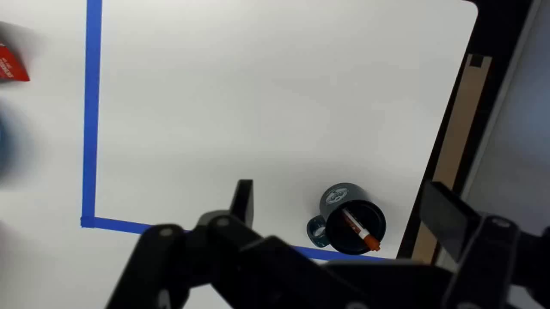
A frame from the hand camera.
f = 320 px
How far away from the viewer does point (137, 224) sit? Report lengths in inches. Leave out the unit.
=> 24.1
Say whether the marker is located less than 47 in from the camera that shot this.
=> yes
Point to the cup, then give the depth in inches.
=> (343, 192), 21.9 in
